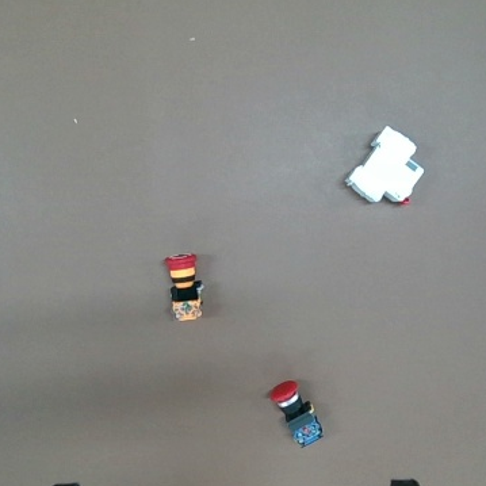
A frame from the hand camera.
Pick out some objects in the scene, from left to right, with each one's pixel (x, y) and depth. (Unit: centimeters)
- small toy figure: [186, 299]; 62.7 cm
- small toy figure: [299, 416]; 65.2 cm
- white toy car: [390, 171]; 60.0 cm

